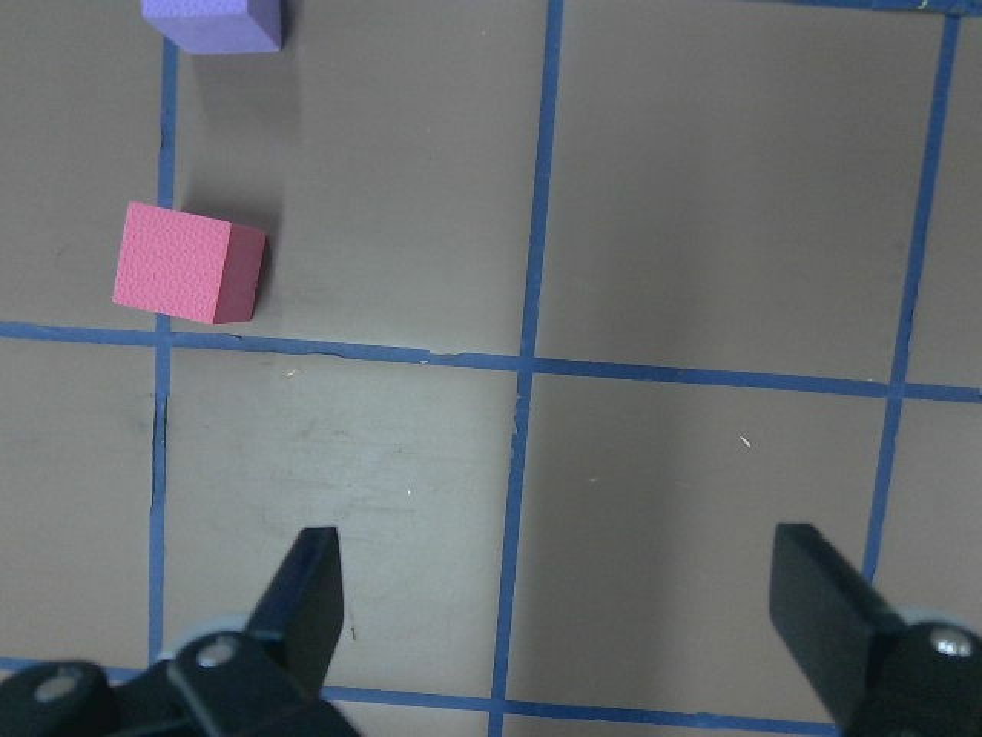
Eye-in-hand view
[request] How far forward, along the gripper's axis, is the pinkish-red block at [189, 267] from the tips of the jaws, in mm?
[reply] ~256 mm
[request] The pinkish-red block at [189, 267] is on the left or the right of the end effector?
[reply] Left
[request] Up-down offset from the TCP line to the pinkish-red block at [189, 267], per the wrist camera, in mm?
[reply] Up 42 mm
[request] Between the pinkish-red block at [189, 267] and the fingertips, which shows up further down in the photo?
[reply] The fingertips
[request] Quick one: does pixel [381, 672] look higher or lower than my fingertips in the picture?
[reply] Lower
